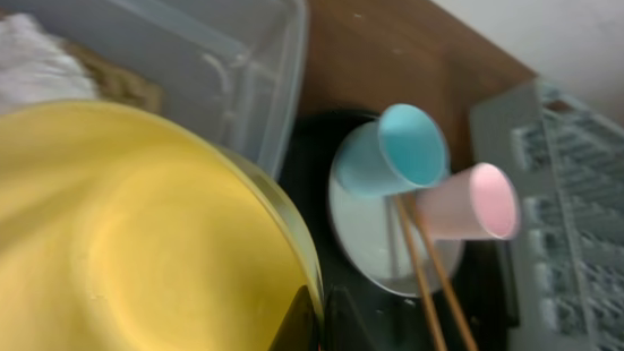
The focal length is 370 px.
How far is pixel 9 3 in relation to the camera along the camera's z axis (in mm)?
266

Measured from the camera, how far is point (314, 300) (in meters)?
0.082

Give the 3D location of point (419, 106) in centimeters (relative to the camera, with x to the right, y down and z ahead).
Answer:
(14.5, -9.2, 49.0)

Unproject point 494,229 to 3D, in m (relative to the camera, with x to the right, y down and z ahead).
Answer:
(0.181, 0.053, 0.357)

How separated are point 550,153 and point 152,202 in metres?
0.465

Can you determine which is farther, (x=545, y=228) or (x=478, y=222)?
(x=545, y=228)

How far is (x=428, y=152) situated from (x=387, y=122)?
0.155ft

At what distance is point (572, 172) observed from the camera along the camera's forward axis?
52.0cm

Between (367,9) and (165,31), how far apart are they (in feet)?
0.922

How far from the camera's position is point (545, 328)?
39.7 cm

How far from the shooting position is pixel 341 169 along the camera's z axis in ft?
1.162

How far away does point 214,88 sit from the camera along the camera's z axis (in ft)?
1.087

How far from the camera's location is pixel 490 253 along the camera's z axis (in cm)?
45.1

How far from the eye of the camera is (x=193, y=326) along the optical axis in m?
0.139

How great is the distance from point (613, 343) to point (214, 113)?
0.598 metres

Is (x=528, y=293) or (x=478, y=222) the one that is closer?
(x=478, y=222)

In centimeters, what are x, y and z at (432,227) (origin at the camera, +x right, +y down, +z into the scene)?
(12.9, 5.5, 39.1)

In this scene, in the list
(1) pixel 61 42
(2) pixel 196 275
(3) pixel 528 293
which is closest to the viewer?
(2) pixel 196 275

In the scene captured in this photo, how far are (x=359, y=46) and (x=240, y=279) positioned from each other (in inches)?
15.41

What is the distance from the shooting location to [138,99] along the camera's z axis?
0.898 feet

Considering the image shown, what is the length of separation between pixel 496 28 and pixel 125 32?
60.1 centimetres

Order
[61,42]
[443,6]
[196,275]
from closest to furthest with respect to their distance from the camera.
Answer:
[196,275]
[61,42]
[443,6]

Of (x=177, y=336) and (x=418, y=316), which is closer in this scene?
(x=177, y=336)
